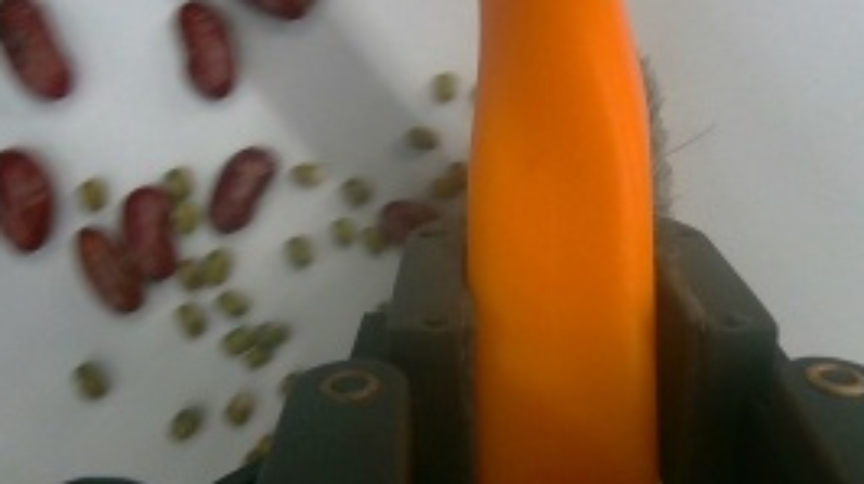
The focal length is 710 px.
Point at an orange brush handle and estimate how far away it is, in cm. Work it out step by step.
Position in the image: (560, 209)
Edges: (469, 284), (651, 280)
Apparent size = sqrt((651 - 469)**2 + (284 - 280)**2) = 182 px
Real size ~ 1.9 cm
Distance from the camera = focal length * real size / apparent size = 710 * 1.9 / 182 = 7.4 cm
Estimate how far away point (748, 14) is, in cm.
15.2
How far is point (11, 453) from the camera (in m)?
0.111
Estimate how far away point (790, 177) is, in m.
0.154
